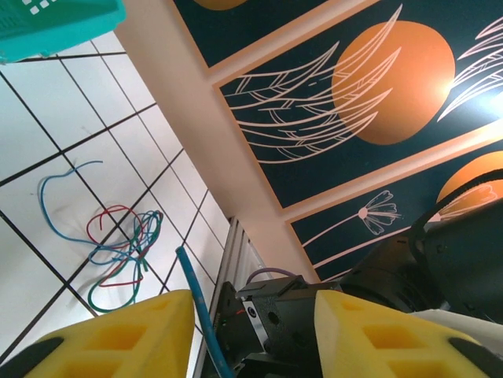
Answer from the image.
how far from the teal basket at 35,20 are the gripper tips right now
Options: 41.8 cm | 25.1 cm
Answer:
41.8 cm
